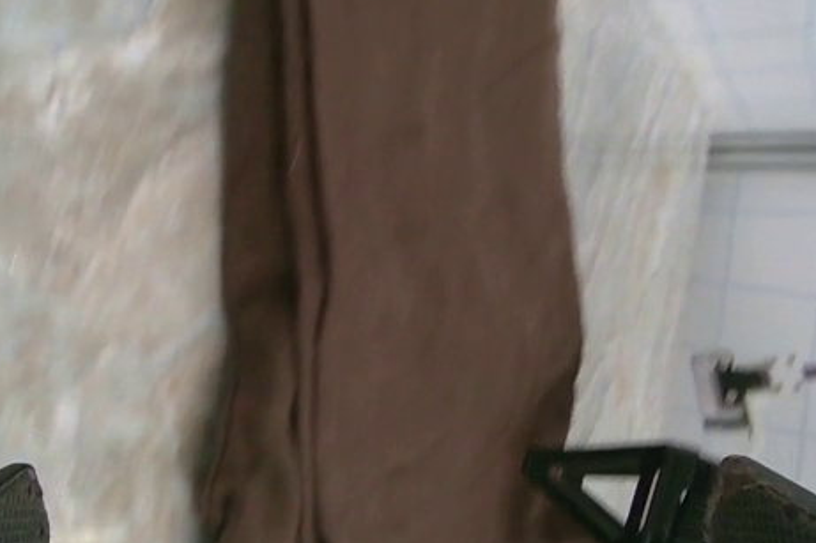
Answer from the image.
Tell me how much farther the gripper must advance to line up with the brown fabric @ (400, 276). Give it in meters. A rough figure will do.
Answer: Counting only the direction the gripper points, the brown fabric @ (400, 276) is ahead of the jaw tips by 0.17 m.
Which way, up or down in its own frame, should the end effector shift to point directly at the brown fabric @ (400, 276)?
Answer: In the gripper's own frame, pointing straight at the brown fabric @ (400, 276) requires the gripper to move down.
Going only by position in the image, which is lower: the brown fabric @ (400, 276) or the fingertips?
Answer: In the image, the fingertips appear lower than the brown fabric @ (400, 276).
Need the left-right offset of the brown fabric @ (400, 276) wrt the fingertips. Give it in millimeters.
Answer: Centering the tool tip on the brown fabric @ (400, 276) calls for a sideways translation of 10 mm right.
